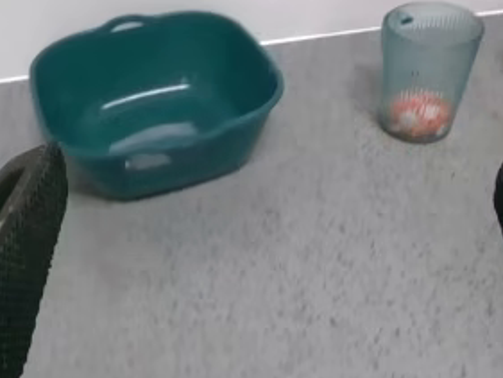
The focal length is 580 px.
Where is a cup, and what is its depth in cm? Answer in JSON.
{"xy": [430, 45], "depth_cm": 47.7}
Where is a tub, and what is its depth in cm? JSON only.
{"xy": [154, 101], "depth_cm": 61.4}
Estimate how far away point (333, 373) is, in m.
0.383
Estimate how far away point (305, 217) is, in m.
0.488
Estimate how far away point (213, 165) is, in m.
0.502
